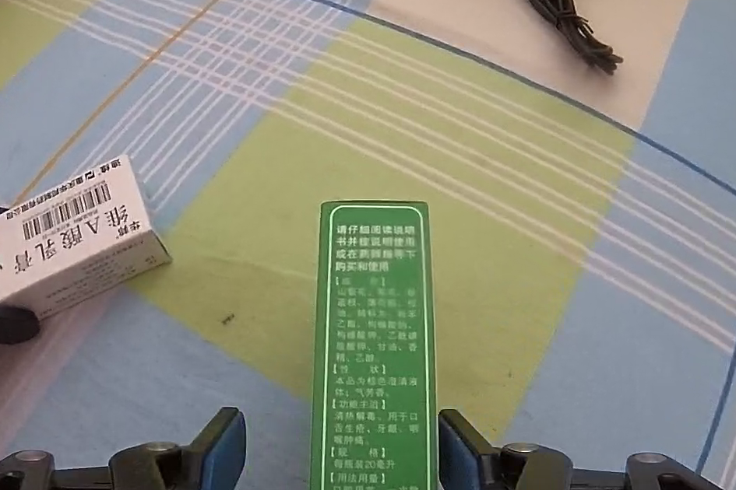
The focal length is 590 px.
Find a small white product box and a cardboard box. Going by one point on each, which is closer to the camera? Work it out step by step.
Small white product box: pixel (82, 237), depth ≈ 19.0 cm
Cardboard box: pixel (376, 437), depth ≈ 11.5 cm
Compare the depths: 11.5 < 19.0
Closer to the camera: cardboard box
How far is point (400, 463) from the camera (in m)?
0.111
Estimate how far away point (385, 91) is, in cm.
24.5
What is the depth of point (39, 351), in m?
0.202
